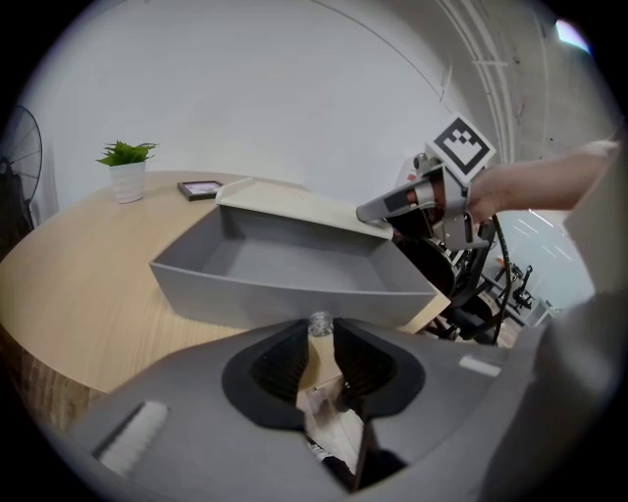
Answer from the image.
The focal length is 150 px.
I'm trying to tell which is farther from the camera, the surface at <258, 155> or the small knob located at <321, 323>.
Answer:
The surface at <258, 155>
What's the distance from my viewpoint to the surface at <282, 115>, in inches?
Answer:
26.2 in
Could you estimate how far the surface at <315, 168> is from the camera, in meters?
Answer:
0.911 m
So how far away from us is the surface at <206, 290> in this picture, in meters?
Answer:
0.094 m
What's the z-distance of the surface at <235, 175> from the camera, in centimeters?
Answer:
75.0 cm
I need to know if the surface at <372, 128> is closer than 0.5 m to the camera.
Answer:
Nope
